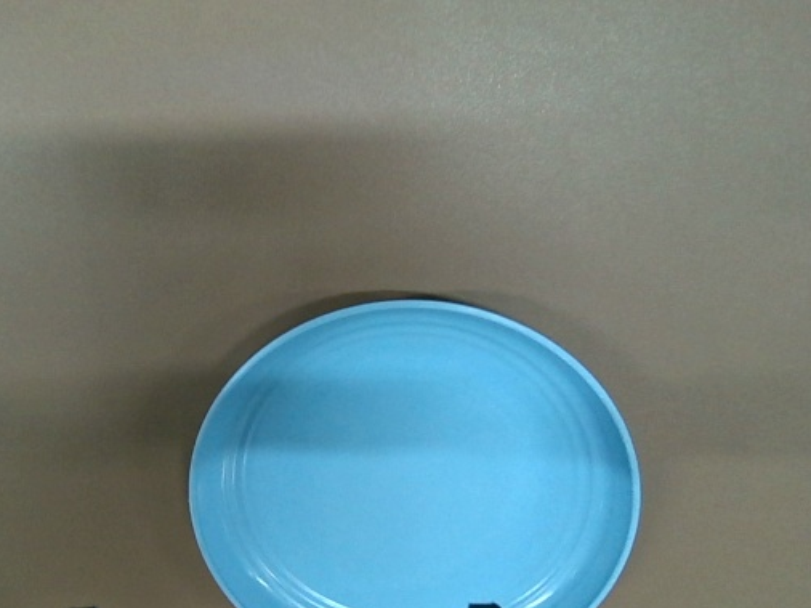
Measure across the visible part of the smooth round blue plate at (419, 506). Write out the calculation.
Real size ≈ 19.2 cm
Opposite edges: (189, 491), (640, 491)
Size in the image = 640 − 189 = 451 px
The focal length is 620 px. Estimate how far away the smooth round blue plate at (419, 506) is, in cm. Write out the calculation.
Distance from the camera = focal length × real size ÷ size in the image = 620 × 19.2 ÷ 451 = 26.4 cm
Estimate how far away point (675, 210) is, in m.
0.24
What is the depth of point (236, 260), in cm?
26.1
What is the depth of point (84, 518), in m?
0.32
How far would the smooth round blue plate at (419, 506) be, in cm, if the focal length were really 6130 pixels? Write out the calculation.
Distance from the camera = focal length × real size ÷ size in the image = 6130 × 19.2 ÷ 451 = 261.0 cm
